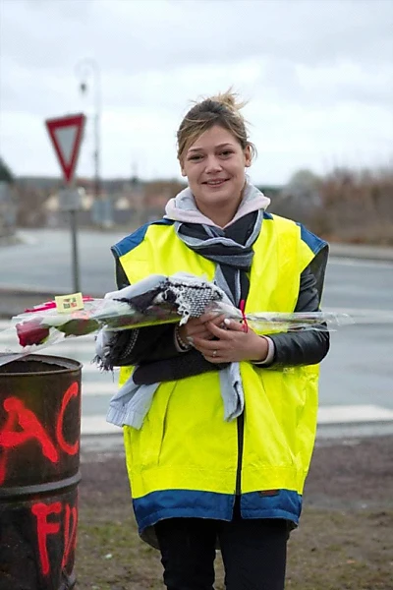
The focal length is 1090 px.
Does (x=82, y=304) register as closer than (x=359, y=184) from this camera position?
Yes

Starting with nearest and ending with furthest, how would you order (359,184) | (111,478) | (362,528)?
(362,528) < (111,478) < (359,184)

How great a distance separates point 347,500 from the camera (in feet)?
19.6

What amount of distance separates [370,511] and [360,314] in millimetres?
9464

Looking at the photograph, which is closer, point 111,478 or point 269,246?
point 269,246

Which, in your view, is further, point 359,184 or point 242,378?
point 359,184

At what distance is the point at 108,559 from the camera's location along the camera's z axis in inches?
192

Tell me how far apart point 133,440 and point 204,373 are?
0.29 m

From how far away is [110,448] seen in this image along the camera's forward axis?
720 centimetres

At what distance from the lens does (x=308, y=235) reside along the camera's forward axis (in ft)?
10.4

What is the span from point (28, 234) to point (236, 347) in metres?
55.9

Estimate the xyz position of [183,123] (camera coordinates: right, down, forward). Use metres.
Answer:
(-0.04, -0.50, 3.15)

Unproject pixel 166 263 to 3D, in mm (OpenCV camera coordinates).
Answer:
(-84, -90, 3062)

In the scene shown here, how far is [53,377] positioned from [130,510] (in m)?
2.71

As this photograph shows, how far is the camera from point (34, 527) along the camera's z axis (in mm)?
3113

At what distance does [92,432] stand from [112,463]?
3.21 feet

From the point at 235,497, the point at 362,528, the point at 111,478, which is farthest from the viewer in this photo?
the point at 111,478

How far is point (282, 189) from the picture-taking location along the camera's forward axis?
50219mm

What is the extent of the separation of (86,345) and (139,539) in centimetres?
676

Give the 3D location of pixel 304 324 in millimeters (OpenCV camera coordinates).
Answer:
(304, 82, 3080)

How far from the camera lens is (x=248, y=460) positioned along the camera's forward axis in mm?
2930

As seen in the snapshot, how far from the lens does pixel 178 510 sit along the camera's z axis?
2916 millimetres

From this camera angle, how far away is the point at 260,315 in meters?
2.99
